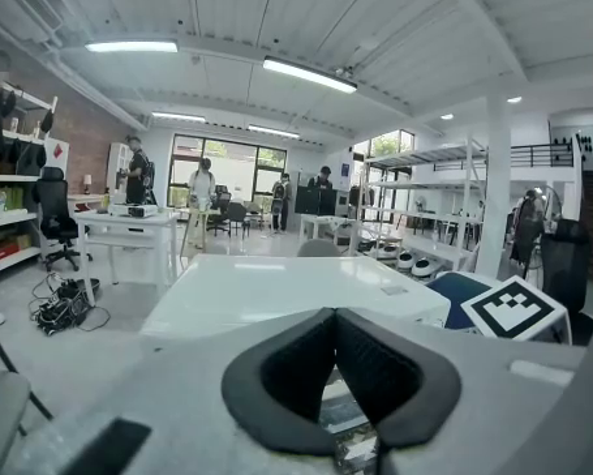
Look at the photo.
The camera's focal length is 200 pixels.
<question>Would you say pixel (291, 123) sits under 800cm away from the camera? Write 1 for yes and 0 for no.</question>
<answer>1</answer>
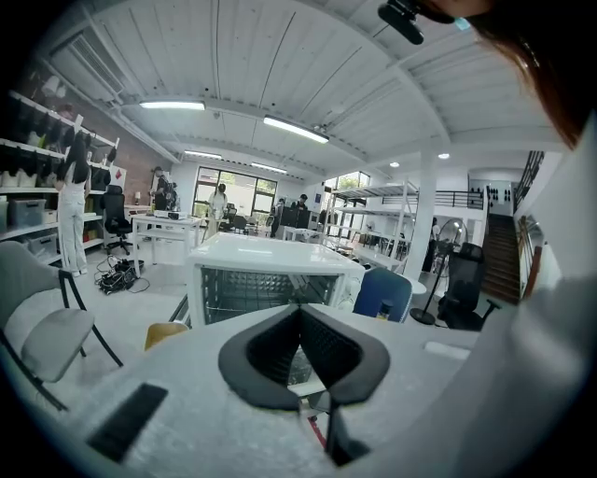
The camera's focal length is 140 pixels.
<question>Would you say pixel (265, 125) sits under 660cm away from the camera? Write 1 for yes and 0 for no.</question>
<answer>1</answer>
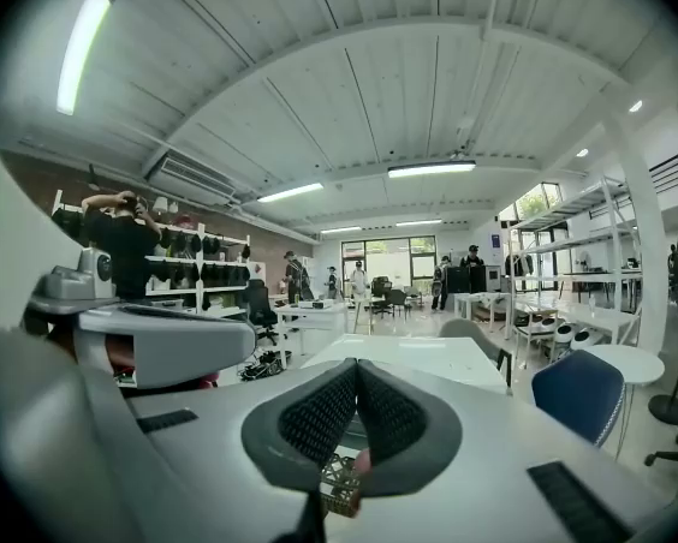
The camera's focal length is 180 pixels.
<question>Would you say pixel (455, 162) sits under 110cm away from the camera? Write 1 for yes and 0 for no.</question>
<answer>0</answer>
